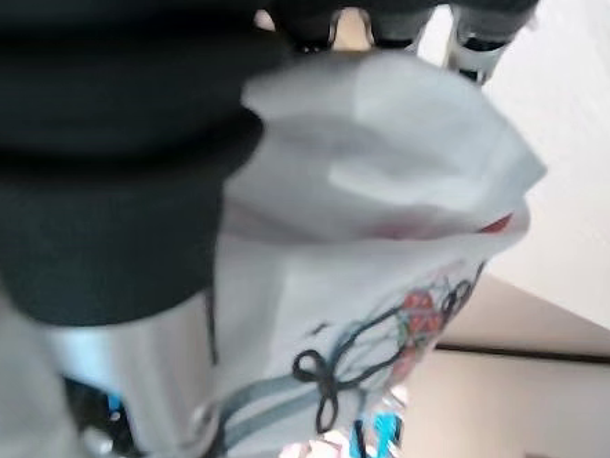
closer to camera (the spot at pixel column 440, row 116 vs the spot at pixel column 545, row 3) = the spot at pixel column 440, row 116
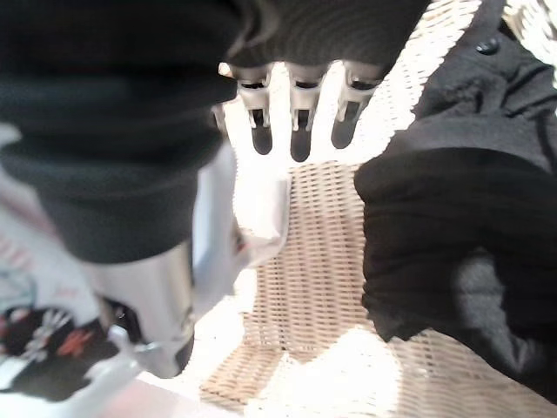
closer to camera (the spot at pixel column 56, row 296 vs the spot at pixel column 108, row 293) = the spot at pixel column 108, row 293
